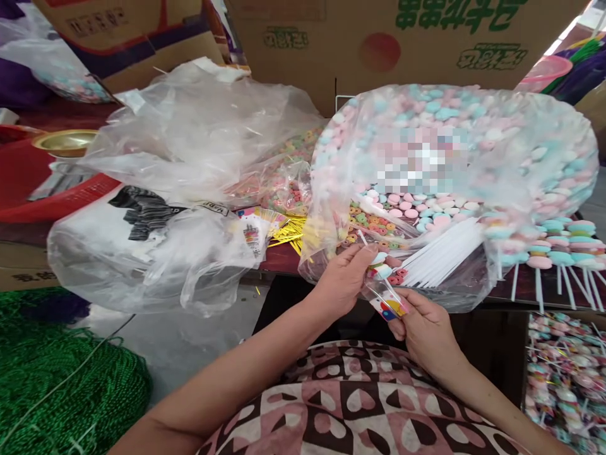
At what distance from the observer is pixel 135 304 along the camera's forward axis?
1.094ft

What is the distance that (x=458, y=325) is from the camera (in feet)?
2.21

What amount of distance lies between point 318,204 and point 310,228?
6.1cm

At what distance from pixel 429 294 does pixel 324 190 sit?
0.29 m

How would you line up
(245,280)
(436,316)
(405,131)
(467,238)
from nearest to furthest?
(436,316)
(467,238)
(405,131)
(245,280)

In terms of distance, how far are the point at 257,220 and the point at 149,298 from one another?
216 mm

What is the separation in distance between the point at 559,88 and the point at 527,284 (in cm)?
238.0

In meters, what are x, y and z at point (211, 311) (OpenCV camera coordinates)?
(-0.133, 0.165, 0.321)

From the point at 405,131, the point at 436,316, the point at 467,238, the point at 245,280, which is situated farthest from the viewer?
the point at 245,280

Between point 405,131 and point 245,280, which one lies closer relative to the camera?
point 405,131

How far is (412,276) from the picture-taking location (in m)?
0.30

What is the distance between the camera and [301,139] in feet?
1.52

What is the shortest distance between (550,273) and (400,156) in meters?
0.38

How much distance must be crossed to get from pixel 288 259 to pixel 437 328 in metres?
0.25

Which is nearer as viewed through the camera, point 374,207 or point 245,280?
point 374,207

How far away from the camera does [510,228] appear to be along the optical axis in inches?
10.52

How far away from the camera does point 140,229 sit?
372 millimetres

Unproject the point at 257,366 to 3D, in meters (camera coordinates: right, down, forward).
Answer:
(-0.048, 0.202, 0.229)

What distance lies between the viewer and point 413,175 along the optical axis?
343 millimetres

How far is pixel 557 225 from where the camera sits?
0.27m

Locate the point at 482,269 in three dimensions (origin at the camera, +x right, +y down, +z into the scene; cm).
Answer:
(30.3, 9.5, 29.0)

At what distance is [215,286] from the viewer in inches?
13.22
